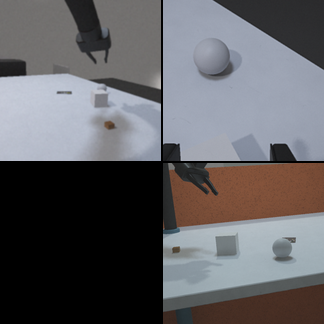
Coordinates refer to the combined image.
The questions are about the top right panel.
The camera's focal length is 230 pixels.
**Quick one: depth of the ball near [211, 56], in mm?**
Somewhere near 340 mm.

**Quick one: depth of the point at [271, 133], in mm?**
Somewhere near 324 mm.

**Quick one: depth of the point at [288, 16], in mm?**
Somewhere near 2238 mm.

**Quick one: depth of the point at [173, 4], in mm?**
Somewhere near 496 mm.

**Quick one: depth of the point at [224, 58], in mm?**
Somewhere near 350 mm.

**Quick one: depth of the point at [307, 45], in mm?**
Somewhere near 1982 mm.

